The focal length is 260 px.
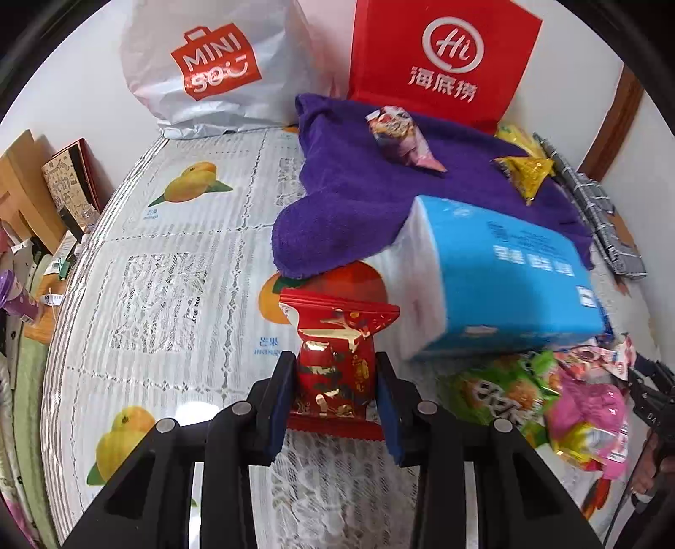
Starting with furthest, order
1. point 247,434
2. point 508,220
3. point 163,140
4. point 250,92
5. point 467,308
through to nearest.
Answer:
1. point 163,140
2. point 250,92
3. point 508,220
4. point 467,308
5. point 247,434

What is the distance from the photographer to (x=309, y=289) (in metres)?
0.165

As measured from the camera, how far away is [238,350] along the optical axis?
14.1 cm

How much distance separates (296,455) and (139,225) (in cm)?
22.5

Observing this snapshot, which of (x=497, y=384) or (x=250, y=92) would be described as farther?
(x=250, y=92)

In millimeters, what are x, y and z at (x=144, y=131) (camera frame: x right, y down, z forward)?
(-379, -326, 337)

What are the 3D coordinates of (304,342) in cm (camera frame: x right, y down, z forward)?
(-1.2, 2.0, 10.6)

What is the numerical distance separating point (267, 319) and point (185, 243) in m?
0.095

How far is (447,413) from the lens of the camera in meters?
0.072

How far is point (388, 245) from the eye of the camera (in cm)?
18.4

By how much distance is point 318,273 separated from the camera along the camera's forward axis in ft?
0.550

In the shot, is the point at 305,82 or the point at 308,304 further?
the point at 305,82

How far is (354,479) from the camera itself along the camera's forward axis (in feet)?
0.362

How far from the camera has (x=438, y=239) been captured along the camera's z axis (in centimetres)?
12.0

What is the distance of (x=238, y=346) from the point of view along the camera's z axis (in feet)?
0.467

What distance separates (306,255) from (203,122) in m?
0.258

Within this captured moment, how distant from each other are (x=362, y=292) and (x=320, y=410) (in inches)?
3.43

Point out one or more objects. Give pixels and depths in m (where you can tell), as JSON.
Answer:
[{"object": "purple towel", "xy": [359, 185], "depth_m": 0.183}, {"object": "blue tissue pack", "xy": [497, 278], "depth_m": 0.111}, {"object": "pink packet", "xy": [398, 134], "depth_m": 0.201}, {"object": "red paper bag", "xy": [442, 59]}, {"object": "white plastic bag", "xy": [211, 71]}, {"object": "yellow triangular packet", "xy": [525, 172], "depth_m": 0.238}]
